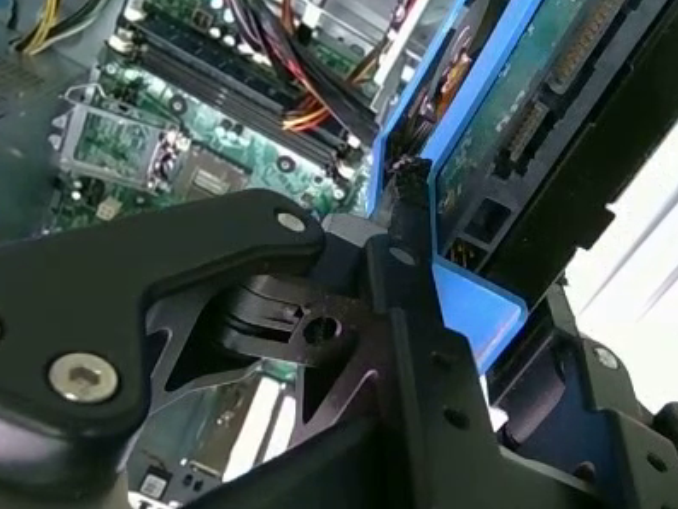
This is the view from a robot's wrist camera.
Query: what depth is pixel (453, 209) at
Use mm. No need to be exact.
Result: 135
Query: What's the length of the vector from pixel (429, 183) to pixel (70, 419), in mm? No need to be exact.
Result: 100
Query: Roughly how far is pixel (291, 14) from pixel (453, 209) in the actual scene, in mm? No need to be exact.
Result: 265
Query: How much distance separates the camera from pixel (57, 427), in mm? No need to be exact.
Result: 63
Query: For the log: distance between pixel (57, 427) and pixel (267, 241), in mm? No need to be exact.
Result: 46
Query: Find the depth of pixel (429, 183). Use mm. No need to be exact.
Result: 149
